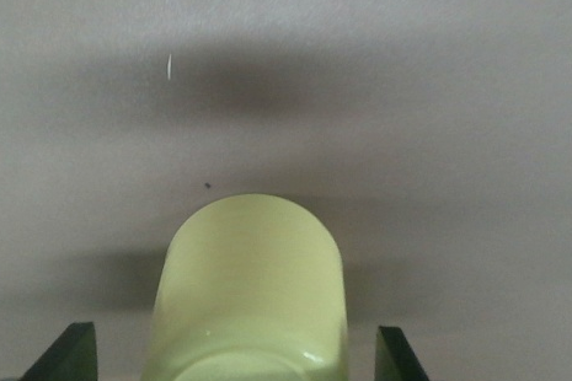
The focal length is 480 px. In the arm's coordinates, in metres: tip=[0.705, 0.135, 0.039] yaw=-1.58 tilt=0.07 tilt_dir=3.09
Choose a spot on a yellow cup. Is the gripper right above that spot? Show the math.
Yellow cup: pixel (242, 377)
Going straight down, the gripper lands at: (241, 337)
Gap right in the picture ≈ 0.003 m
Gap up in the picture ≈ 0.016 m (measured parallel to the ground, though from here the point appears below the landing spot)
Picture right, in the arm's axes = (cos(yaw), sin(yaw)) = (cos(-1.58), sin(-1.58)) = (-0.009, -1.000)
Picture up, in the arm's axes = (-sin(yaw), cos(yaw)) = (1.000, -0.009)
Move = gap right × picture right + gap up × picture up = 0.003 × (-0.009, -1.000) + 0.016 × (1.000, -0.009) = (0.016, -0.003) m
New position = tip + move = (0.705, 0.135) + (0.016, -0.003) = (0.721, 0.132) m
Length of the move = √(0.016² + (-0.003)²) = 0.016 m
Lined up (within 0.02 m)? 0.016 < 0.02, so yes
